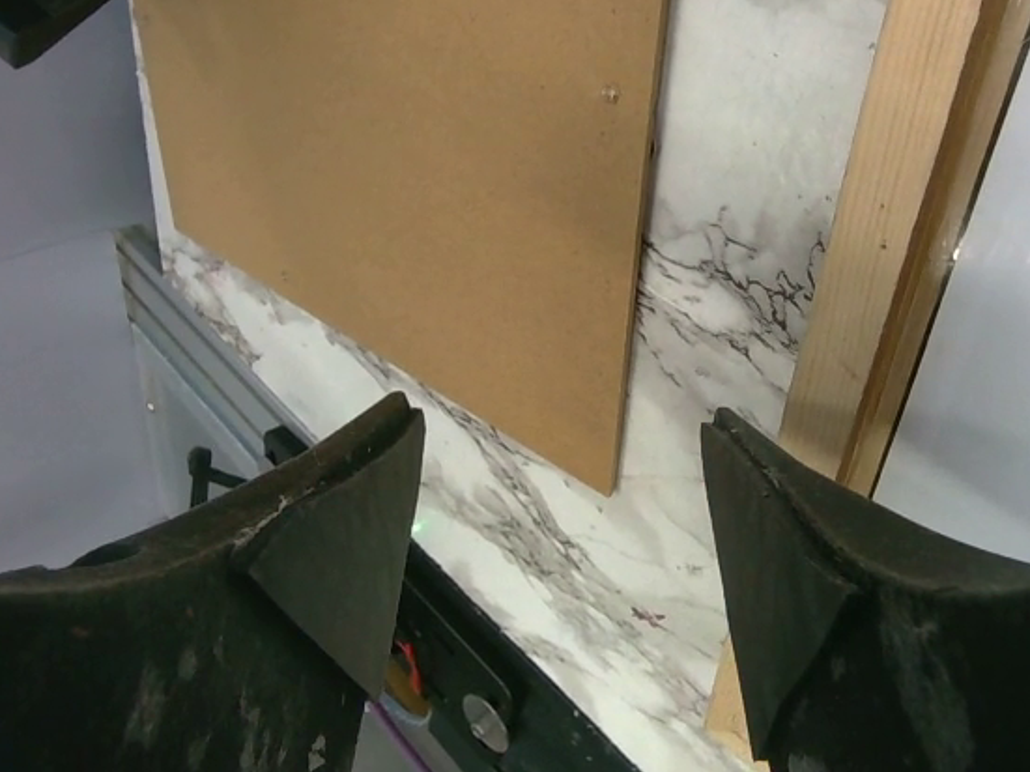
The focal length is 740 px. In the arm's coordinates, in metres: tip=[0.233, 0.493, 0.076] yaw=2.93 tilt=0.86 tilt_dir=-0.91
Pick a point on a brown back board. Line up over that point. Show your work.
Brown back board: pixel (404, 68)
Going straight down, the gripper lands at: (715, 345)
Offset right in the image ≈ -0.115 m
Offset up in the image ≈ 0.069 m
Image right, in the arm's axes = (cos(yaw), sin(yaw)) = (cos(2.93), sin(2.93)) = (-0.978, 0.210)
Image up, in the arm's axes = (-sin(yaw), cos(yaw)) = (-0.210, -0.978)
Move = offset right × image right + offset up × image up = -0.115 × (-0.978, 0.210) + 0.069 × (-0.210, -0.978) = (0.098, -0.092) m
Goal = tip + move = (0.233, 0.493) + (0.098, -0.092) = (0.331, 0.401) m
Distance to move = √(0.098² + (-0.092)²) = 0.134 m
Lined up before the move (within 0.02 m)? 0.134 ≥ 0.02, so no
